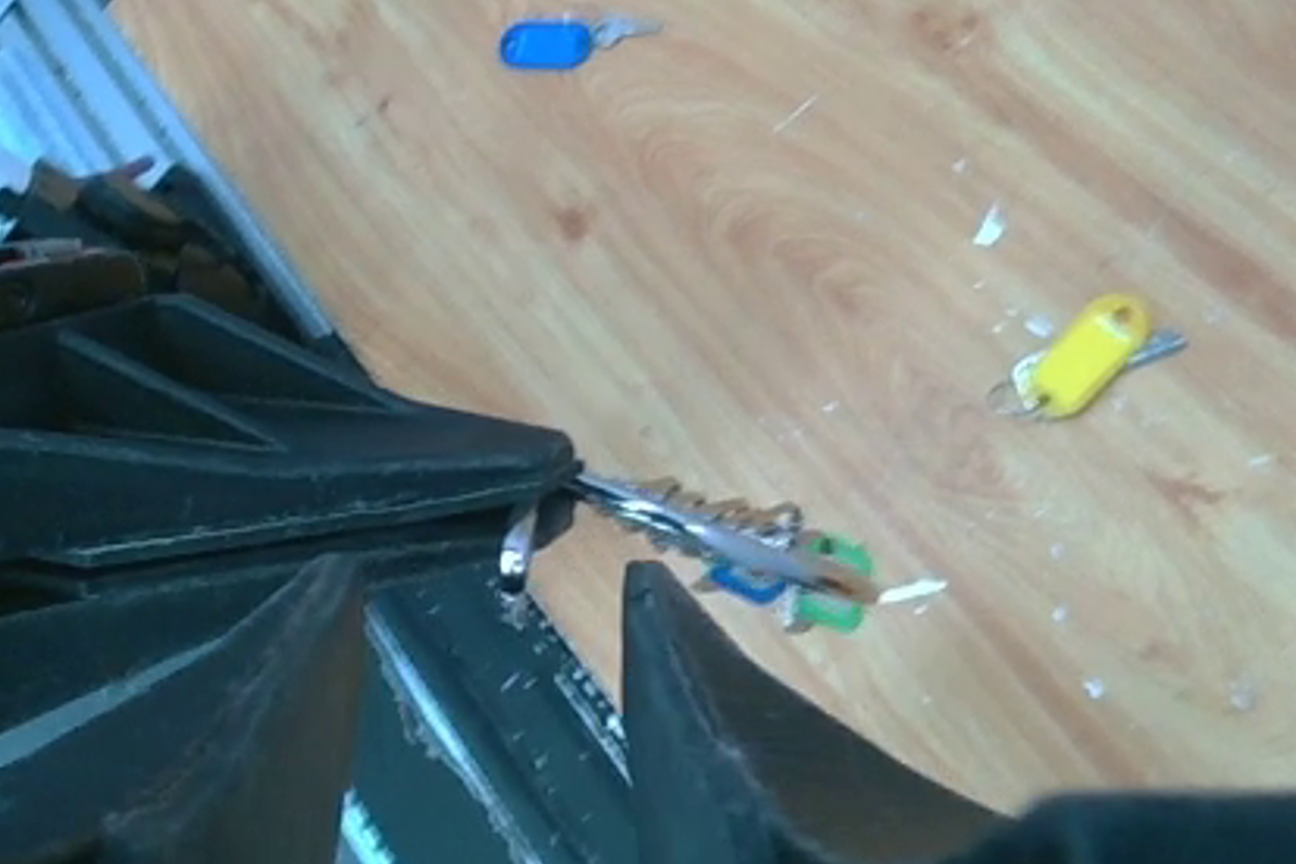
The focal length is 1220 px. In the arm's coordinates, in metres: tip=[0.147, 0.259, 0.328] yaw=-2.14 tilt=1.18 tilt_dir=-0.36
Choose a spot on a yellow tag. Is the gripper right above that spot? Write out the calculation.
Yellow tag: at (1056, 383)
Where the gripper would land: (937, 699)
Error right in the picture: about 0.050 m
Error up in the picture: about 0.106 m
Picture right, in the arm's axes = (cos(yaw), sin(yaw)) = (cos(-2.14), sin(-2.14)) = (-0.539, -0.842)
Picture up, in the arm's axes = (-sin(yaw), cos(yaw)) = (0.842, -0.539)
Move = error right * picture right + error up * picture up = 0.050 * (-0.539, -0.842) + 0.106 * (0.842, -0.539) = (0.062, -0.099) m
New position = tip + move = (0.147, 0.259) + (0.062, -0.099) = (0.209, 0.160) m
Length of the move = sqrt(0.062^2 + (-0.099)^2) = 0.117 m
Lined up (within 0.02 m)? 0.117 >= 0.02, so no
